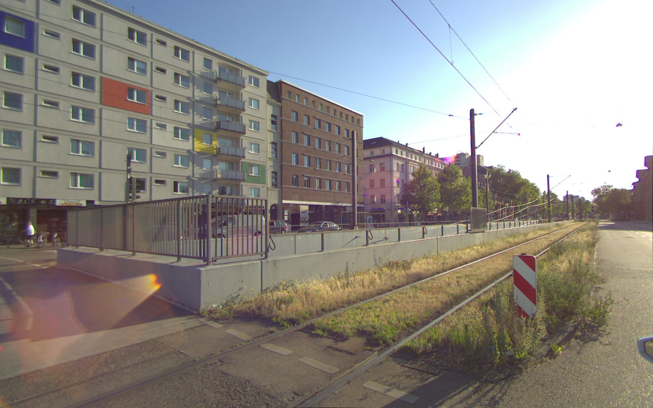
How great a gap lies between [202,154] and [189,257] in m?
34.8

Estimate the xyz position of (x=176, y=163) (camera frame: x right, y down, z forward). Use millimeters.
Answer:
(-16294, -4435, 35654)

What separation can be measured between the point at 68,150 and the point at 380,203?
5695 cm

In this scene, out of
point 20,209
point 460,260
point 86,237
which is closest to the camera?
point 86,237

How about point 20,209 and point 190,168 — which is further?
point 190,168

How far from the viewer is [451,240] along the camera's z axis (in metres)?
14.8

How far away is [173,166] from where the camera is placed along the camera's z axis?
35.3 meters

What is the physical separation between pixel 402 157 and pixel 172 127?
53439 mm

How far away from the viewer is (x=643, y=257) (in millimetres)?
12073

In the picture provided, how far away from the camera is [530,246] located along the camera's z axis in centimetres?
1565

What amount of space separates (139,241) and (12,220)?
33270mm

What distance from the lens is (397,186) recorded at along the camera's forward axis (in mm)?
74511

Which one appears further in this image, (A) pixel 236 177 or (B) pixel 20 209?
(A) pixel 236 177

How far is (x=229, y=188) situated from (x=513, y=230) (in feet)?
104

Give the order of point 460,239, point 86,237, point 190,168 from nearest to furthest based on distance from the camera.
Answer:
point 86,237 < point 460,239 < point 190,168

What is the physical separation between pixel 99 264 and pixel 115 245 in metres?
0.58

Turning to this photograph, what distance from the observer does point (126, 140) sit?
31.9 meters

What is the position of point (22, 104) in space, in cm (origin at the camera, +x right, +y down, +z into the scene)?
(-2398, -770, 2621)

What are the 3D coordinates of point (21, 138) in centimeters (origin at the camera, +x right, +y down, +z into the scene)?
(-2397, -508, 2613)

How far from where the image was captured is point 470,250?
13.6 metres

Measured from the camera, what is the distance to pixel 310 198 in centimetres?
5148

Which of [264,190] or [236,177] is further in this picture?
[264,190]

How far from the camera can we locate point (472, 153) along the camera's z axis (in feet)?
60.0
